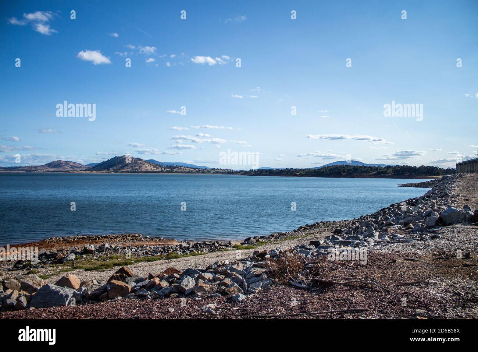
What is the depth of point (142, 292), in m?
7.895
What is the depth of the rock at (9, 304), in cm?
762.9
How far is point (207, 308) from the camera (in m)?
6.207
